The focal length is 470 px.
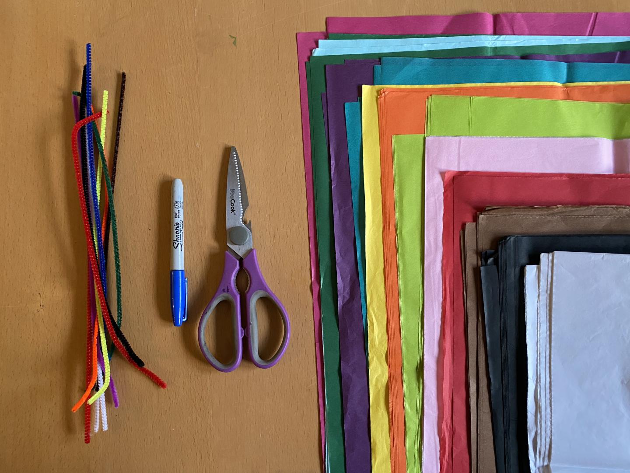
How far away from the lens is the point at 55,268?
57 cm

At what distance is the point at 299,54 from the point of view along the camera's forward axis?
0.58 metres

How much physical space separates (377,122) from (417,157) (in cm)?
6

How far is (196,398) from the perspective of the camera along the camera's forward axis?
1.82 ft

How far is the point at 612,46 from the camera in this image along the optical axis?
22.2 inches

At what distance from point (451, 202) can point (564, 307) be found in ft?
0.54

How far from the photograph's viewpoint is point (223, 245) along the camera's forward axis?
0.56 meters

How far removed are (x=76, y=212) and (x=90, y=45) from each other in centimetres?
20

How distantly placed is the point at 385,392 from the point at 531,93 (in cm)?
39

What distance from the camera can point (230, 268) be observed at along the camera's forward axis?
1.75 ft

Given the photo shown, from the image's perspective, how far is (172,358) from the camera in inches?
21.9

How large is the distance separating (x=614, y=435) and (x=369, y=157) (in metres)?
0.40

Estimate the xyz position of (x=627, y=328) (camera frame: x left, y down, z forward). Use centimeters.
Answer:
(-33, 10, 50)

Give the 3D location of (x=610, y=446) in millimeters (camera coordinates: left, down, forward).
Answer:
(-309, 220, 490)

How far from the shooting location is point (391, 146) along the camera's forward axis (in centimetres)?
55

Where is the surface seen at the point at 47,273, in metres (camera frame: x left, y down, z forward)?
(0.32, 0.04, 0.57)

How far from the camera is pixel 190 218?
0.56 meters

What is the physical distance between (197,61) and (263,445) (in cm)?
47
